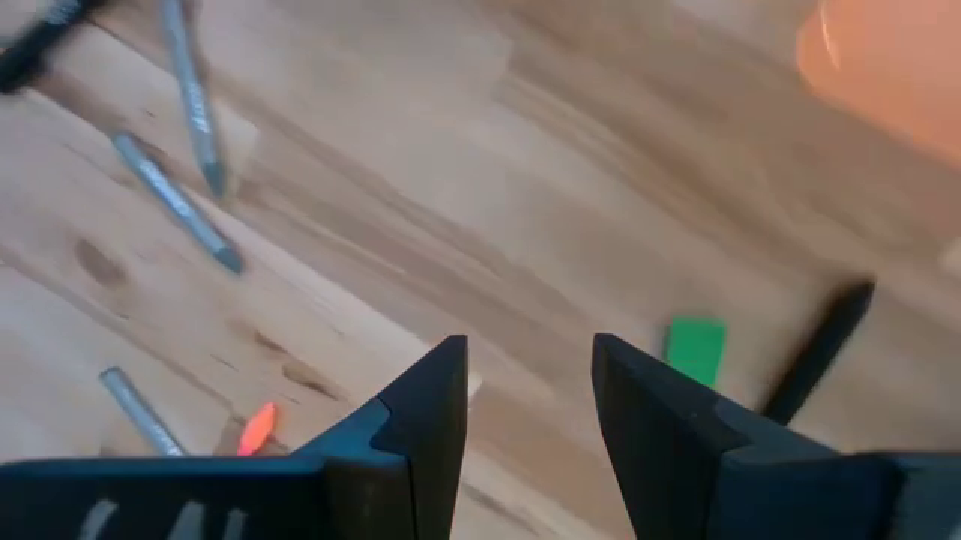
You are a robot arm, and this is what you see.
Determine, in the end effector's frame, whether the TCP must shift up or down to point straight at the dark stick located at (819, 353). In the tool frame, the vertical direction toward the dark stick located at (819, 353) is down.
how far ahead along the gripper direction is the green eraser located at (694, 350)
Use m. Around 0.071 metres to go.
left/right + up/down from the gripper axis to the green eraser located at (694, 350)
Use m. It's 0.069 metres right and 0.040 metres down in the gripper's frame.
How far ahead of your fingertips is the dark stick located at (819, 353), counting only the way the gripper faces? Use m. 0.061 metres more.
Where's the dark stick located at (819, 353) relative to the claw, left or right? Hmm, right.
